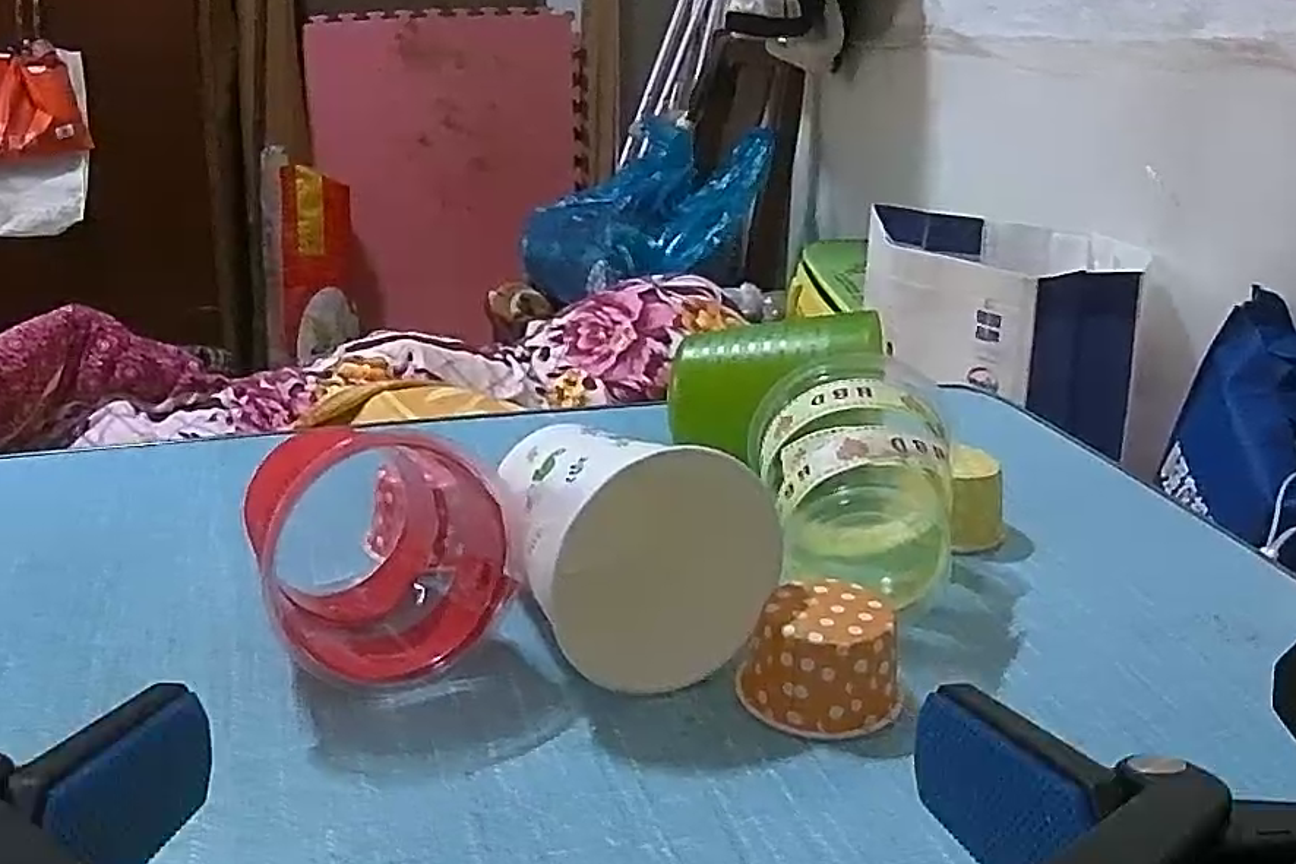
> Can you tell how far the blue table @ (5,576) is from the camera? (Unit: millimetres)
365 mm
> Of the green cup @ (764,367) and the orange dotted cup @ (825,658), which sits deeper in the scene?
the green cup
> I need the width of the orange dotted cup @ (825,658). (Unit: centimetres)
4.4 cm
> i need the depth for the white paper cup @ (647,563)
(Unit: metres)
0.296 m
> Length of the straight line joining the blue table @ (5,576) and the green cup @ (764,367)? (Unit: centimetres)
29.9 cm
